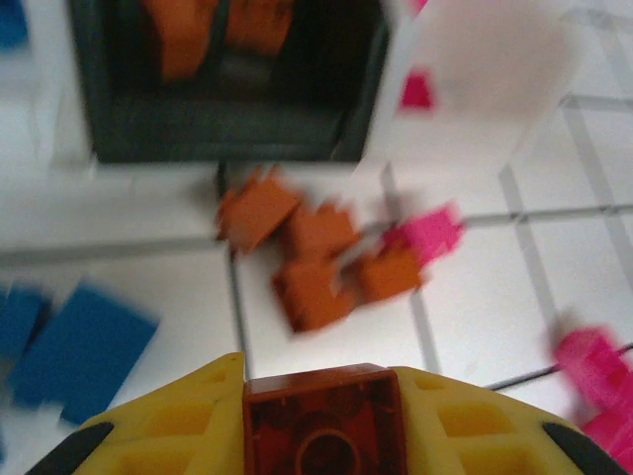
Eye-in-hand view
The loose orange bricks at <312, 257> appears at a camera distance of 6.8 inches.
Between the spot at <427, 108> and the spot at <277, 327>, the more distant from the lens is the spot at <427, 108>.
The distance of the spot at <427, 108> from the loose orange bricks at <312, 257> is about 4.9 inches.
